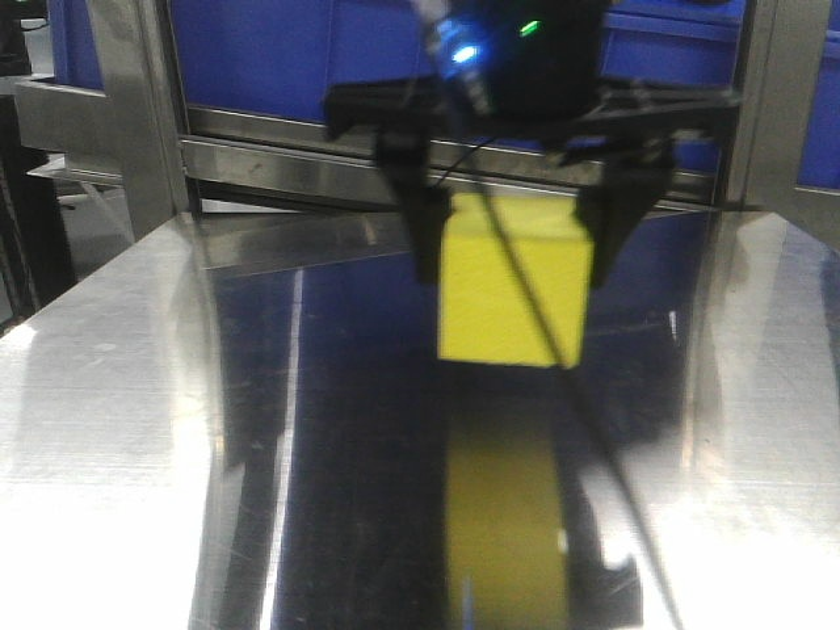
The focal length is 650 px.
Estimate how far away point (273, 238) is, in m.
0.708
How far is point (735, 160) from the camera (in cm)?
65.4
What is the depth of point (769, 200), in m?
0.661
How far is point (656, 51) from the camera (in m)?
0.693
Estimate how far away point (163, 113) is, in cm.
66.3
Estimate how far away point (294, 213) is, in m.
0.767
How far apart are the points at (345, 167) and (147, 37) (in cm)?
22.7
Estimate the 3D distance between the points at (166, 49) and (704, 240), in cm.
61.0
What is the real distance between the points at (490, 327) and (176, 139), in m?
0.520
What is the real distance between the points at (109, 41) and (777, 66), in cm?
64.6
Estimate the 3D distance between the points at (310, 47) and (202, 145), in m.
0.168
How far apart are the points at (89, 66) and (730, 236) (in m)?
0.740
